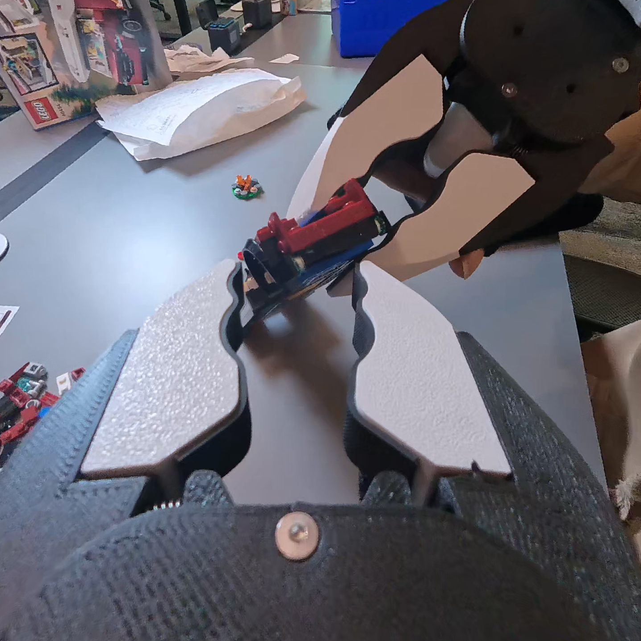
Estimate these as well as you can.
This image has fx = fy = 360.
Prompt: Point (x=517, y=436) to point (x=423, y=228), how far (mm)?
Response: Estimated: 95 mm.

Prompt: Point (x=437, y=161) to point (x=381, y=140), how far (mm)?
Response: Estimated: 49 mm.

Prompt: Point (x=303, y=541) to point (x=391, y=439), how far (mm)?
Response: Estimated: 24 mm.

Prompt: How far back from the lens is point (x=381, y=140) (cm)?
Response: 14.2 cm.

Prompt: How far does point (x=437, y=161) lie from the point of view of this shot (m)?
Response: About 0.178 m.

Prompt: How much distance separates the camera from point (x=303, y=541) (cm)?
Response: Its depth is about 5.5 cm.

